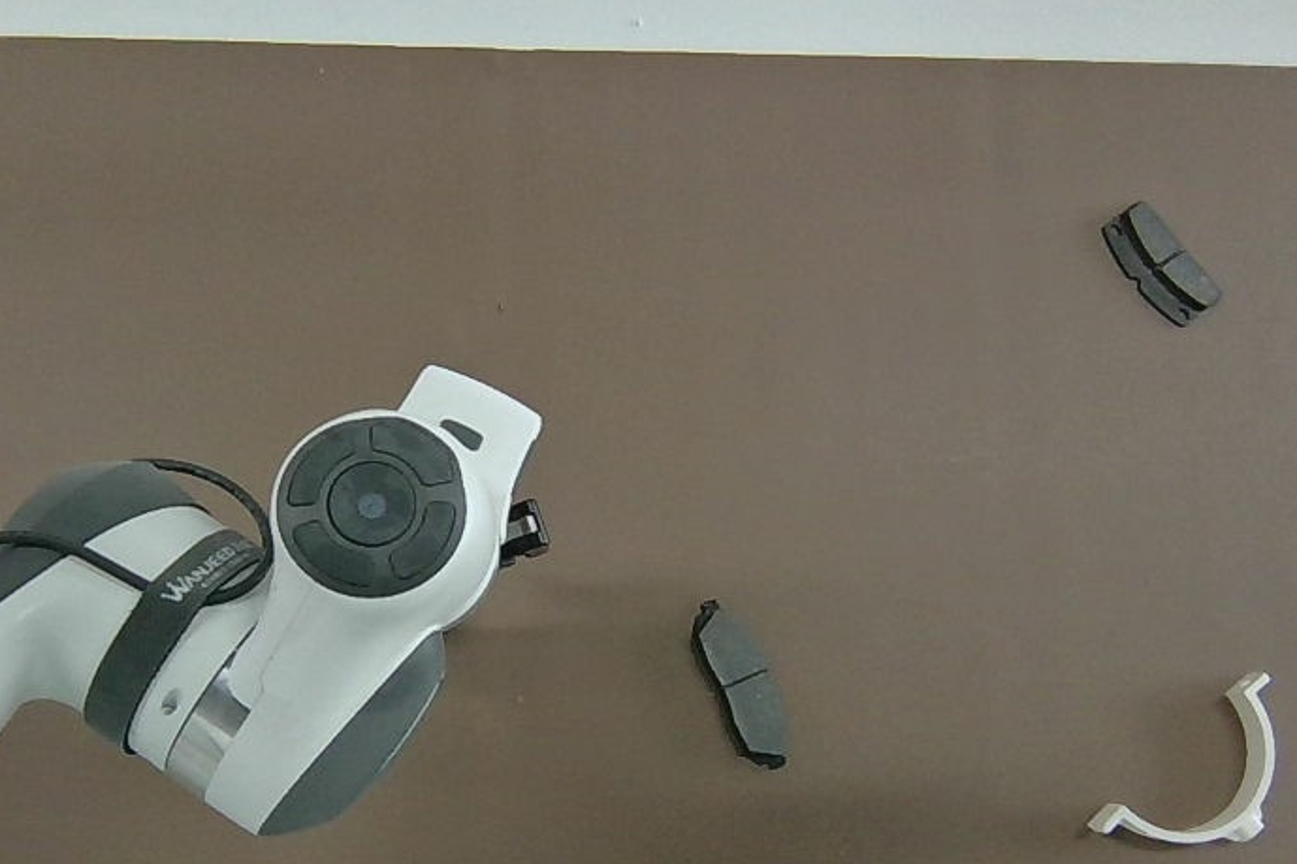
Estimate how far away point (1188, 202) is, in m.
0.922
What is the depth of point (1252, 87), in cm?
93.0
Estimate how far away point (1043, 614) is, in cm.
88.3
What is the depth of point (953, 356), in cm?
89.8
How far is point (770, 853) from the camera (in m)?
0.855
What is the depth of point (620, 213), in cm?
91.9
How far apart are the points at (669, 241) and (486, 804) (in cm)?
41.3
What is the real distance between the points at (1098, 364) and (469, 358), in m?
0.438
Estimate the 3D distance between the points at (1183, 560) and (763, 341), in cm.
32.4
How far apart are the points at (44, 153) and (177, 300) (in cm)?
14.9
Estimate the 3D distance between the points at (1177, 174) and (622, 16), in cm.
41.6
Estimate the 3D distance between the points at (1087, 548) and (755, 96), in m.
0.395
